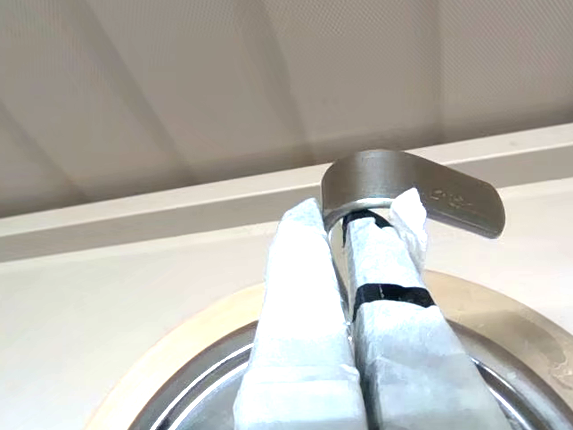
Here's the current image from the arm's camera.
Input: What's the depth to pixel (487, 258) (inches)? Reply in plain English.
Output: Maybe 12.0 inches.
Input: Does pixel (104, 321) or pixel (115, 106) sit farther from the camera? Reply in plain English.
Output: Probably pixel (104, 321).
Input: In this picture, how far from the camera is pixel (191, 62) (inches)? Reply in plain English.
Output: 10.5 inches, roughly.
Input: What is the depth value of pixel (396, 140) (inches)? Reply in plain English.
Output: Pixel (396, 140) sits about 12.7 inches away.
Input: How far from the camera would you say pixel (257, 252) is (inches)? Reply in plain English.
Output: Roughly 13.6 inches.
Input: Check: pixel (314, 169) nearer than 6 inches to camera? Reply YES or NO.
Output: NO
